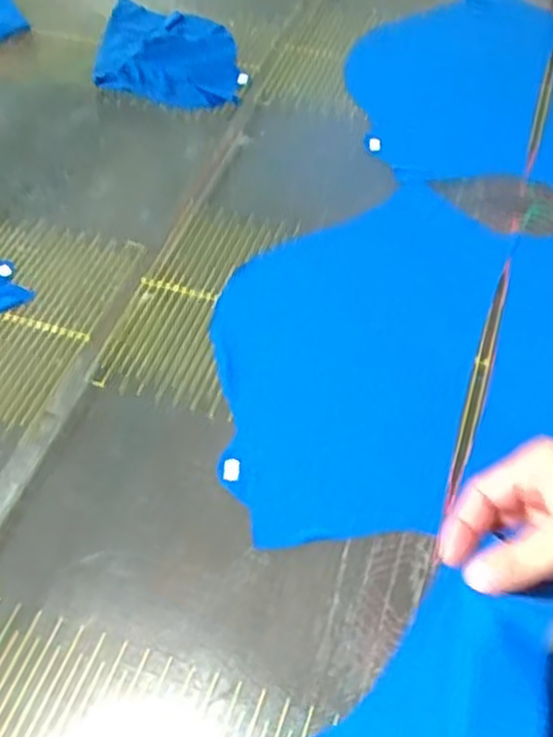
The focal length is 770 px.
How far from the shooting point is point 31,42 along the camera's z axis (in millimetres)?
1206

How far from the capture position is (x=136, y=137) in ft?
3.423

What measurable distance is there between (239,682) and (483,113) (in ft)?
3.421

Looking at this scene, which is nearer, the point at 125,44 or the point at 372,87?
the point at 125,44

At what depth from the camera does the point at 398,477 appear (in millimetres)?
784

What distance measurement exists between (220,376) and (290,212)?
297 millimetres

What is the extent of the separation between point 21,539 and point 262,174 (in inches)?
21.48

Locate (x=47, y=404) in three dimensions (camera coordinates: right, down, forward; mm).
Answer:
(-230, 36, 795)

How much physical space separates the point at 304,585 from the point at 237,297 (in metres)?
0.320

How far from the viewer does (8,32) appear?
122.4 centimetres

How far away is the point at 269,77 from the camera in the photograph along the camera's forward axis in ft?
3.587

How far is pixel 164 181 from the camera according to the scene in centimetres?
101.2

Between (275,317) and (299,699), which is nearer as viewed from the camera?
(299,699)

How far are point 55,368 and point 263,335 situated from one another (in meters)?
0.219

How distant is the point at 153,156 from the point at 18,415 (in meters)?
0.418

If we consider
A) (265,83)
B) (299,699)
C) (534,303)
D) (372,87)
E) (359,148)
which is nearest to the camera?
(299,699)

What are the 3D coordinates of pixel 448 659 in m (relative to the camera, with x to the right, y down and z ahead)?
(0.134, 0.227, 0.612)

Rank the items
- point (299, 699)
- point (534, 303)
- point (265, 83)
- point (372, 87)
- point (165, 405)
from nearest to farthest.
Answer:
point (299, 699) < point (165, 405) < point (534, 303) < point (265, 83) < point (372, 87)

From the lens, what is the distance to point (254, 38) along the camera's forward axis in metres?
1.153

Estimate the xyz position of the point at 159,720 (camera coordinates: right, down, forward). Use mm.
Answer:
(-90, 272, 621)

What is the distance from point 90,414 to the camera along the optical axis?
78.8cm

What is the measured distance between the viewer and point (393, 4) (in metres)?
1.250

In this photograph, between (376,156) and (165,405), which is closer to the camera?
(165,405)
